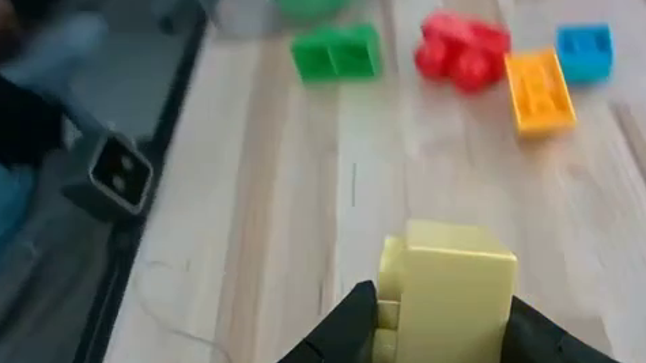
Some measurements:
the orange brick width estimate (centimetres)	3.2
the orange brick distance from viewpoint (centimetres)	26.7
